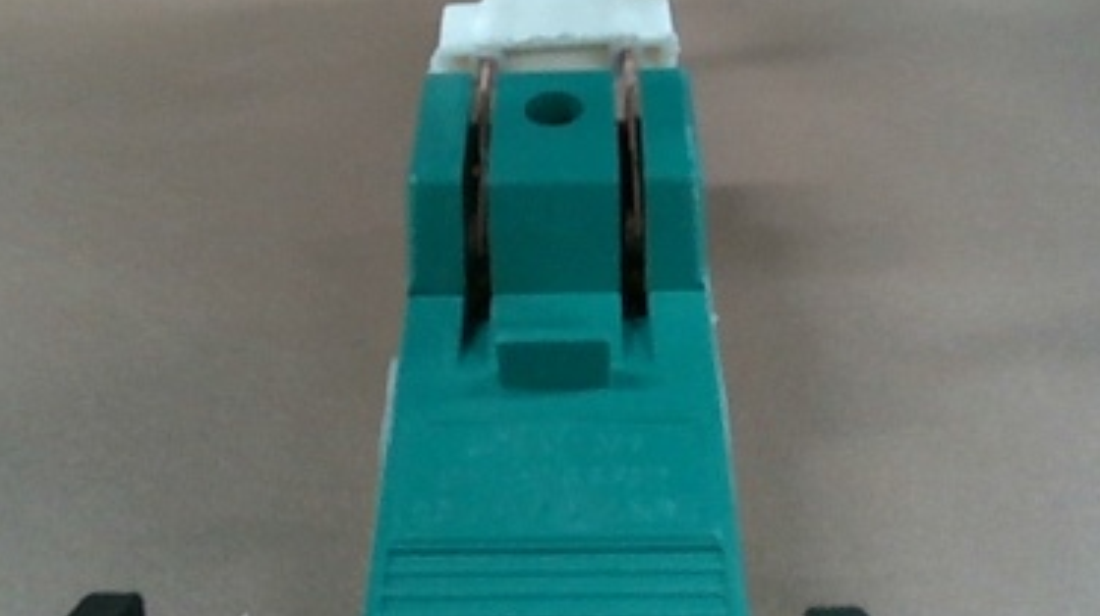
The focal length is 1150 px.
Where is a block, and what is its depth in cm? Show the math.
Pixel: (555, 487)
Endpoints: (382, 432), (726, 412)
Size in pixels = √((726 - 382)² + (432 - 412)²) = 345 px
Physical size ≈ 4.3 cm
Distance = focal length × physical size / size in pixels = 1150 × 4.3 / 345 = 14.3 cm
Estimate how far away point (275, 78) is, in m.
0.261
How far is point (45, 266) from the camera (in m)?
0.216
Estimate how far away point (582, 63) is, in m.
0.180
